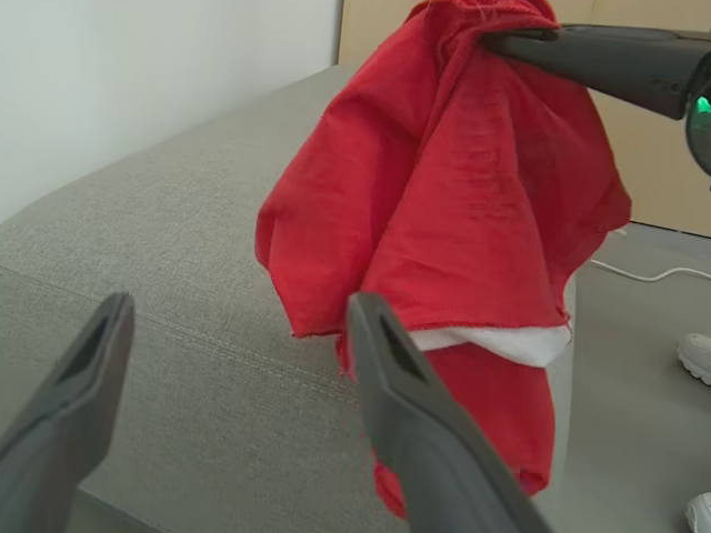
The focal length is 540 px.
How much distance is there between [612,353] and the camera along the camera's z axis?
3.488 ft

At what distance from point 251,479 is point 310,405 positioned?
83mm

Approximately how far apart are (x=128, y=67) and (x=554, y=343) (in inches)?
30.61

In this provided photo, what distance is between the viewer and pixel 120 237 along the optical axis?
1.558 ft

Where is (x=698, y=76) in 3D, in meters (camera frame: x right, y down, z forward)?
(0.129, -0.073, 0.236)

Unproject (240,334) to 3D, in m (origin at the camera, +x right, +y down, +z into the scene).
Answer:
(-0.087, 0.053, 0.410)

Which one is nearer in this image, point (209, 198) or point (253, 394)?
point (253, 394)

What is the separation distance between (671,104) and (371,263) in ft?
0.441

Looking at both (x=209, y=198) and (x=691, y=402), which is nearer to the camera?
(x=209, y=198)

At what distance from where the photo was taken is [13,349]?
44.7 centimetres

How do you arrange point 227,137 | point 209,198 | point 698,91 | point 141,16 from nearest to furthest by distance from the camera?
point 698,91 → point 209,198 → point 227,137 → point 141,16

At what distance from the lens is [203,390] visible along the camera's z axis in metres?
0.404

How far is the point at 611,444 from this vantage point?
2.806ft

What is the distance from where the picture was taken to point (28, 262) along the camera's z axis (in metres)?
0.451

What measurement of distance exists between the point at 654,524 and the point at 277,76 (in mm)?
1120

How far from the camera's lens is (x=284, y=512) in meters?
0.408

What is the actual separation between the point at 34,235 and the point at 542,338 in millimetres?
444

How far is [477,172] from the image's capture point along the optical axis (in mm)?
260

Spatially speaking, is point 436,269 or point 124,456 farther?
point 124,456

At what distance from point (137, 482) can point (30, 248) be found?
0.241 m

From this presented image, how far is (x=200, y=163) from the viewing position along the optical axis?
2.038ft

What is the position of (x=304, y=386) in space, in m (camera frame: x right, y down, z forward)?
(-0.036, 0.088, 0.394)

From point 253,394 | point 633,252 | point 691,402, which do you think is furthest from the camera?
point 633,252
